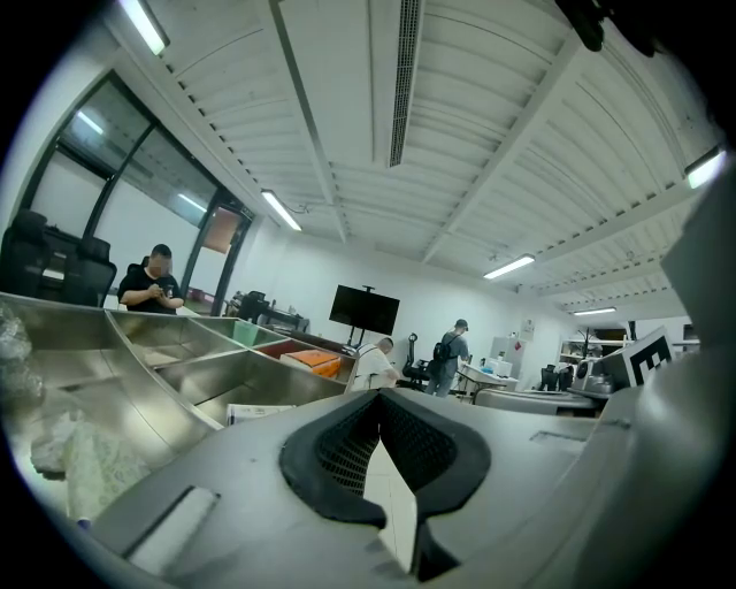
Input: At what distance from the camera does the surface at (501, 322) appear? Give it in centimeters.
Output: Approximately 351.0 cm
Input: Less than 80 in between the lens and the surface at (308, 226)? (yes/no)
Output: No
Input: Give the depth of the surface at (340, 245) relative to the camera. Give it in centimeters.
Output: Approximately 363.8 cm
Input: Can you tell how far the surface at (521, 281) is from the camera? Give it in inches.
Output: Approximately 130.3 in
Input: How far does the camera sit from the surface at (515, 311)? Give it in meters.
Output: Approximately 3.558 m
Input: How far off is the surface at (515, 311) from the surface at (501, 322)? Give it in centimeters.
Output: Approximately 55.2 cm
